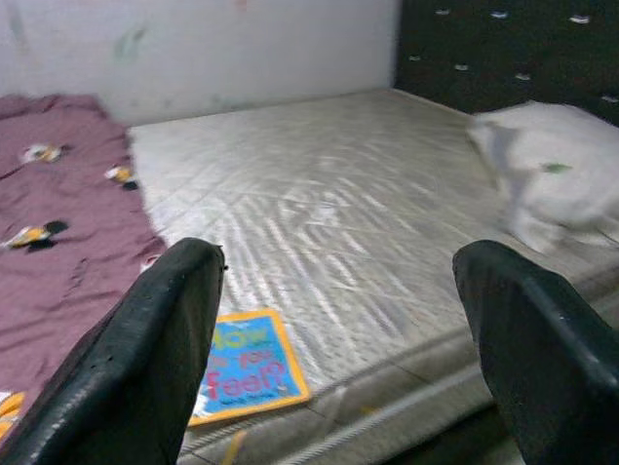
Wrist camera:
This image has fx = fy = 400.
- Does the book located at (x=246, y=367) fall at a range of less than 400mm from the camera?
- No.
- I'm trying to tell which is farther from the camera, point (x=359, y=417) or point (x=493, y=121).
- Point (x=493, y=121).
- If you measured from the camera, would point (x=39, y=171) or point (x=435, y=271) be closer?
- Point (x=435, y=271).
